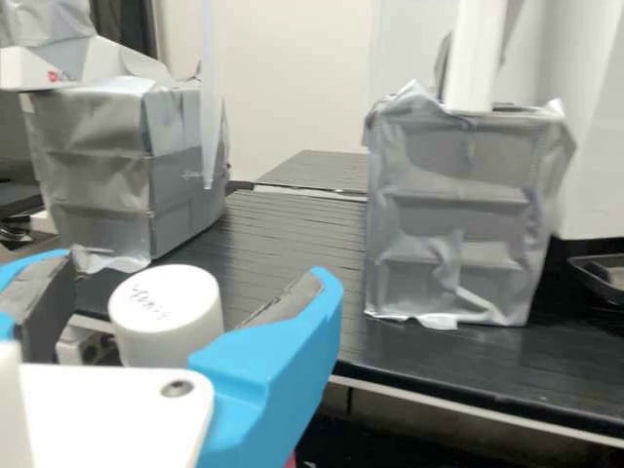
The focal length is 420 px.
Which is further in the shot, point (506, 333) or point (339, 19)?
point (339, 19)

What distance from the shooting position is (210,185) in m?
0.24

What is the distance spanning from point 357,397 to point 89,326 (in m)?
0.18

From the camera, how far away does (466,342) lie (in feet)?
0.71

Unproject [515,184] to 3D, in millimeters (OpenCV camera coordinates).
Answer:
(95, -23, 204)

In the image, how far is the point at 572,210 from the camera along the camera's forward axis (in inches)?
9.17

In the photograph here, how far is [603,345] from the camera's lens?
0.705 ft

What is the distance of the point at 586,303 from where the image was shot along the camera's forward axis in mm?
252

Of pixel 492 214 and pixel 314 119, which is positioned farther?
pixel 314 119

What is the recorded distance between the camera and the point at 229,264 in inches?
11.74

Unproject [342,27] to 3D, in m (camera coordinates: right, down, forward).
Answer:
(0.057, -0.439, 0.910)

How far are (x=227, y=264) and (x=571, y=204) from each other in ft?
0.70

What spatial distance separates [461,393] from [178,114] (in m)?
0.24

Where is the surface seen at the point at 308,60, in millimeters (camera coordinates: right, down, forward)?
(-16, -386, 952)

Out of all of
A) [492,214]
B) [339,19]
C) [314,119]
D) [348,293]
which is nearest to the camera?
[492,214]

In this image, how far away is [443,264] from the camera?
223mm

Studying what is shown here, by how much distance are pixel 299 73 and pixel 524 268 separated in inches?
33.55

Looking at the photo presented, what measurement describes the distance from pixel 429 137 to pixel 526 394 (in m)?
0.12

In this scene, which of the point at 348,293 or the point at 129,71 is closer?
the point at 348,293

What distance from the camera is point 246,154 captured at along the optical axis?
1.07 metres

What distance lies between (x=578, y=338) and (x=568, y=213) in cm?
6.7

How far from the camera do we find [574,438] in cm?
17.4

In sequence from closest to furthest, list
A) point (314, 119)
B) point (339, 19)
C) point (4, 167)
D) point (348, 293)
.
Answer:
point (348, 293) → point (4, 167) → point (339, 19) → point (314, 119)
